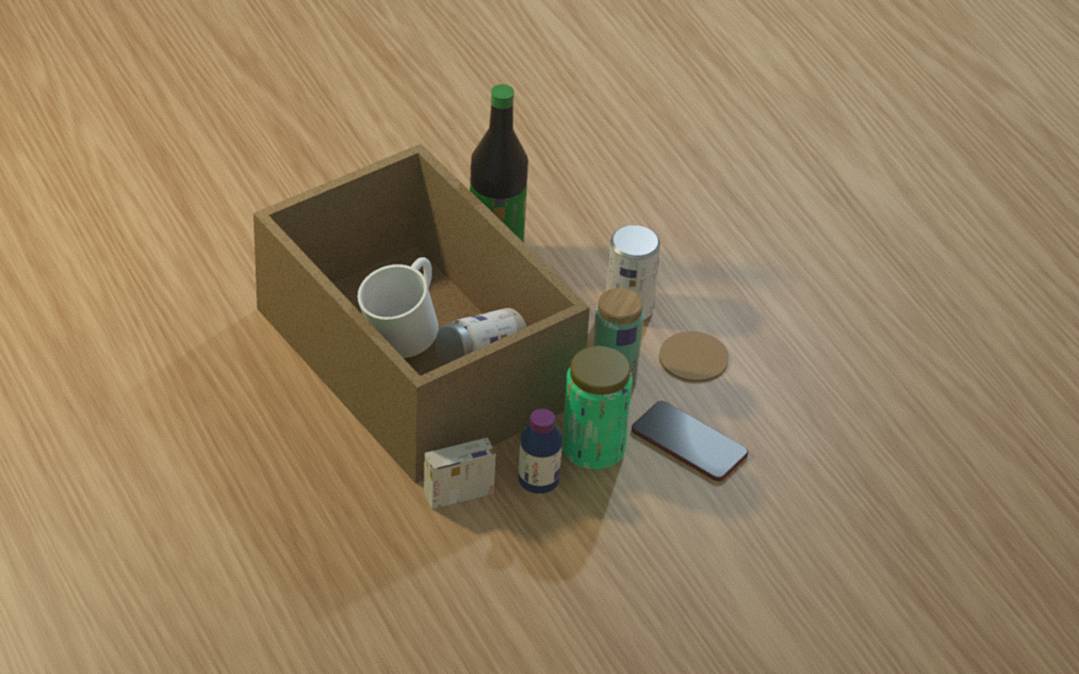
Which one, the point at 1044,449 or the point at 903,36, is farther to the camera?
the point at 903,36

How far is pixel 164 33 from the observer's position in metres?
4.01

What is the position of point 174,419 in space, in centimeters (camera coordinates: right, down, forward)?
(-46.6, 10.6, 343.2)

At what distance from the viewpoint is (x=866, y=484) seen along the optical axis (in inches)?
134.00

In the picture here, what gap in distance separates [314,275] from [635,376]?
0.44m

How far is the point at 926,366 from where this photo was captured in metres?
3.56

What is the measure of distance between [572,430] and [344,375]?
0.30 meters

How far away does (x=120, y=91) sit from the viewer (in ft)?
12.81

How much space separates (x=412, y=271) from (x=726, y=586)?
552 mm

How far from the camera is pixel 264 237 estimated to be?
3.47 m

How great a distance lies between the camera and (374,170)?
3.54 meters

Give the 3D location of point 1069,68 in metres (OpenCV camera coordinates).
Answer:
(0.795, -0.403, 4.043)

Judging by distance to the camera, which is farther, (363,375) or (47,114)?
(47,114)

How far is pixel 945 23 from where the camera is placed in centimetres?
411.1

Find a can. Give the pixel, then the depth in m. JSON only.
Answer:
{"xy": [635, 263], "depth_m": 3.520}

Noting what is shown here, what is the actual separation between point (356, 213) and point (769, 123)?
0.69m

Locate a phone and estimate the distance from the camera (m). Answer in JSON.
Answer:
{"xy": [689, 441], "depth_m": 3.434}

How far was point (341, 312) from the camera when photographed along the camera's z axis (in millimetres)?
3356

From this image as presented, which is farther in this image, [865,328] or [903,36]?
[903,36]
